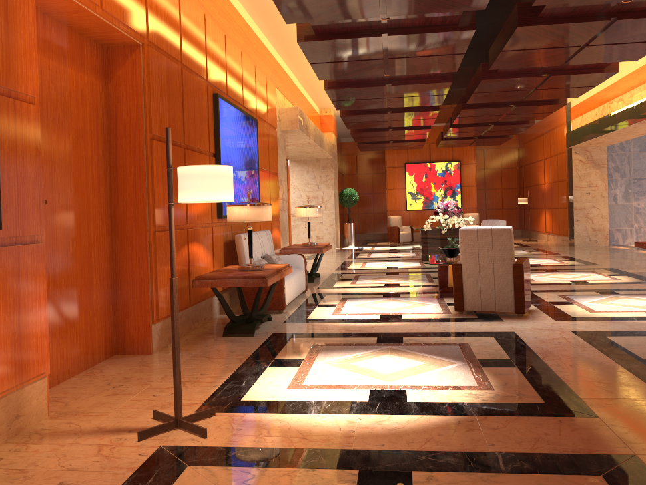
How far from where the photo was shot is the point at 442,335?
5.51 m

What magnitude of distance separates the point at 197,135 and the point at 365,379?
3.35 meters

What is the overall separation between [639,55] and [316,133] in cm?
693

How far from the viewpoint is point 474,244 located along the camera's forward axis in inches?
247

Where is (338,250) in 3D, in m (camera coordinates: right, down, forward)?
(0.47, 0.25, 17.82)

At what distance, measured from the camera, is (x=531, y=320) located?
6078mm

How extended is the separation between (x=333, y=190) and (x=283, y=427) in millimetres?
14135

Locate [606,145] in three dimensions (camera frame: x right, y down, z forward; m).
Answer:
(7.75, -2.64, 16.15)

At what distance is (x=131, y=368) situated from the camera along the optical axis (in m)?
4.63

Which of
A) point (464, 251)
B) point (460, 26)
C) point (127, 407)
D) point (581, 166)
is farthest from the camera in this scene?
point (581, 166)

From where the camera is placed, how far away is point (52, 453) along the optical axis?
2.99 meters

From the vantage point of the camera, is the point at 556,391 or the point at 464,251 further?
the point at 464,251

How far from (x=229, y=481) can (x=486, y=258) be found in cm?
430

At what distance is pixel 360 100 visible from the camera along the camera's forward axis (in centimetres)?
1123

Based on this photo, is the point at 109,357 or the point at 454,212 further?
the point at 454,212

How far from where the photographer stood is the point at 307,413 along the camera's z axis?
11.4ft

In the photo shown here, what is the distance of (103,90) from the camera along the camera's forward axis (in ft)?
16.2

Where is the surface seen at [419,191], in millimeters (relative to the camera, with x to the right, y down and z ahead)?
(3498, -1855, 21434)

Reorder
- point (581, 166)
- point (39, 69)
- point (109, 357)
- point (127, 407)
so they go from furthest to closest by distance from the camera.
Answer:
point (581, 166) → point (109, 357) → point (39, 69) → point (127, 407)

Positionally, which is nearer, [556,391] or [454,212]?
[556,391]

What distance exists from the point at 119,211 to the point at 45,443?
2.33 meters

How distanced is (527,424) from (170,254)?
2.13 meters

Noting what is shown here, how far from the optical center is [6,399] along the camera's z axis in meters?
3.18
